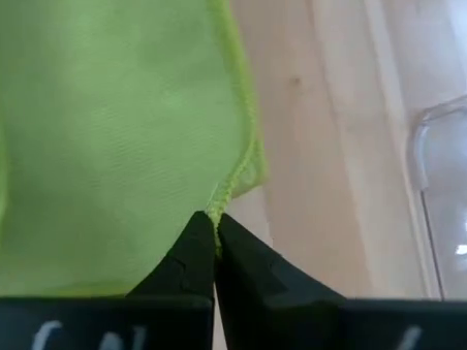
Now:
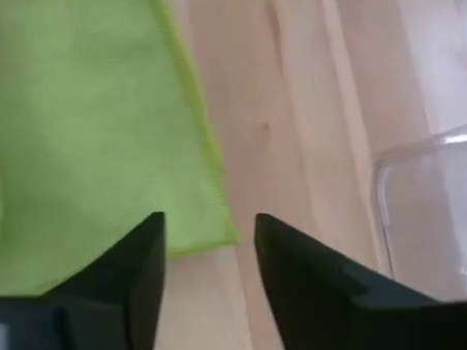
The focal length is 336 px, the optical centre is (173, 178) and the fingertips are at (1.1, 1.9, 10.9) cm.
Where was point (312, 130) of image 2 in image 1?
[345, 86]
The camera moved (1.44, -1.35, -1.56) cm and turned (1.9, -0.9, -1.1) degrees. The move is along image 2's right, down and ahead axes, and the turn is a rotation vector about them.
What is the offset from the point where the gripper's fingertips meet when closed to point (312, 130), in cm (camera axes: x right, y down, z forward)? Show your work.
In image 1: (345, 86)
Lens distortion: small
Corrected for the turn = (345, 86) rotated by (-1.9, 0.9, 1.1) degrees = (352, 101)
Disparity in x = 352 - 312 = 40 px
Pixels from centre = 352 - 173 = 179 px
Depth = (focal length · move right - pixels from centre · move ahead) / disparity = (336 · 1.44 - 179 · (-1.56)) / 40 = (483.84 - (-279.24)) / 40 = 763.08 / 40 = 19.1 cm
Right of the camera = (x - centre x) · depth / focal length = (312 - 173) · 19.1 / 336 = 7.9 cm
Down from the camera = (y - centre y) · depth / focal length = (130 - 178) · 19.1 / 336 = -2.7 cm
Offset = (right, down, depth) - fingertips = (7.9, -2.7, 19.1) - (1.1, 1.9, 10.9) = (6.8, -4.6, 8.2) cm
Between the fingers? no
